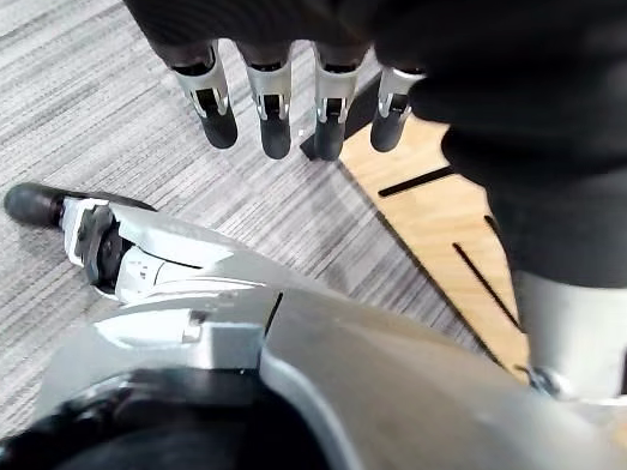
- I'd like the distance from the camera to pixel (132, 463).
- 0.073 m
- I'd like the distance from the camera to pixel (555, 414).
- 0.083 m
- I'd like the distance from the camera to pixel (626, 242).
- 0.061 m
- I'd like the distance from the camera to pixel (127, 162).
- 0.580 m
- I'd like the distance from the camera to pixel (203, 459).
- 0.073 m
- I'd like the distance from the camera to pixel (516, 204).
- 0.068 m
